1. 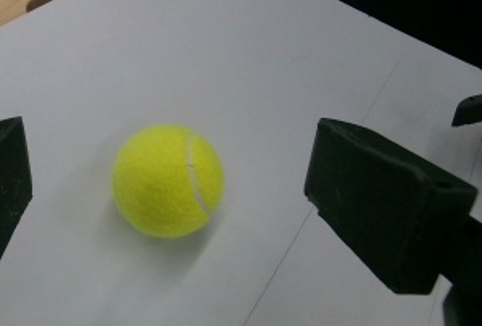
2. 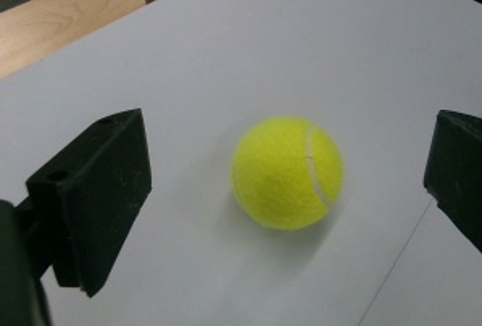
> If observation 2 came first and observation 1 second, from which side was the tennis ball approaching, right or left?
right
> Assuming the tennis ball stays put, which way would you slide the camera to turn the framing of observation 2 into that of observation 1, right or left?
right
